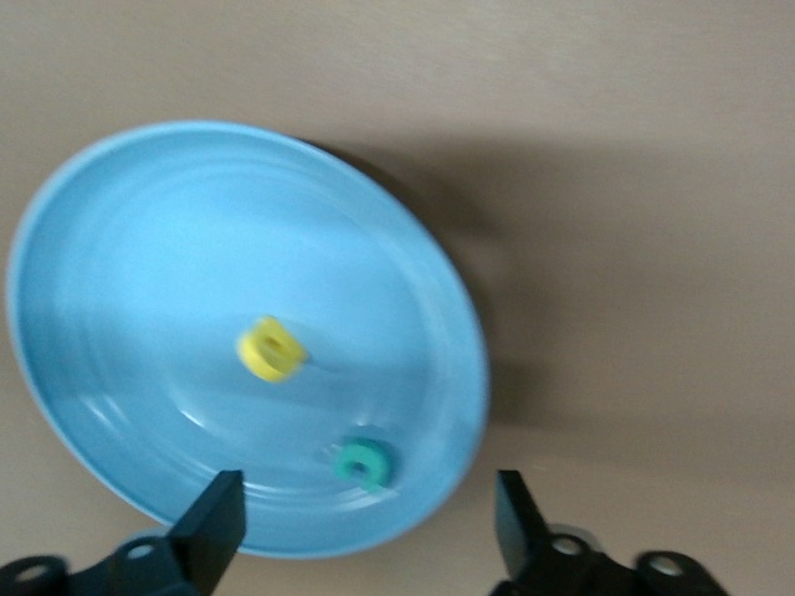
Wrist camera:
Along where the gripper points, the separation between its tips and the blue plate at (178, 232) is 4.2cm.
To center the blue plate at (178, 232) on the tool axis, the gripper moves 8.2cm left and 8.8cm up.
